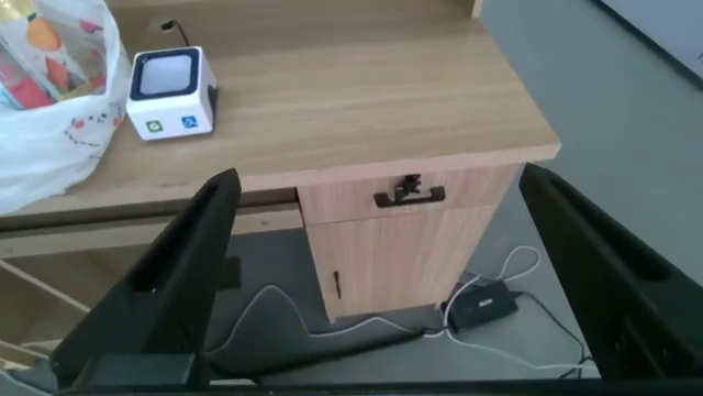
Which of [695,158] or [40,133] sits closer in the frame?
[40,133]

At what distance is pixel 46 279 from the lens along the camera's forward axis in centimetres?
69.3

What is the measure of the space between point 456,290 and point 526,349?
251 mm

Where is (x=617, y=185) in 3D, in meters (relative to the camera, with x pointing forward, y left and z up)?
(1.430, -1.081, 0.040)

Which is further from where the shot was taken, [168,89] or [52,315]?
[52,315]

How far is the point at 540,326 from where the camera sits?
1074mm

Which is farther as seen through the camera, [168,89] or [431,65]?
[431,65]

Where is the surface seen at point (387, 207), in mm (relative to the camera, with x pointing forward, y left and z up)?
(564, -58, -19)

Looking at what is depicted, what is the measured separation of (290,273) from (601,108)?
63.76 inches

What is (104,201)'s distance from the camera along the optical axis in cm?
45.9

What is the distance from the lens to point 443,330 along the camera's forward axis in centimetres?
106.6

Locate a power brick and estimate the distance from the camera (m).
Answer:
[482, 303], 1.074 m

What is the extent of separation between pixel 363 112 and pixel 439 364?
0.82 m

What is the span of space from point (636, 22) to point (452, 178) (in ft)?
7.35

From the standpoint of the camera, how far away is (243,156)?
1.559ft

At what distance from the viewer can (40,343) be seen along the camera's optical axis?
946 mm

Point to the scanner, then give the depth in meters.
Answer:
[166,90], 0.462 meters

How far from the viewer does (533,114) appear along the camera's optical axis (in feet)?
1.70

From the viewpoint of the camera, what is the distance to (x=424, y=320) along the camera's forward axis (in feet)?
3.56
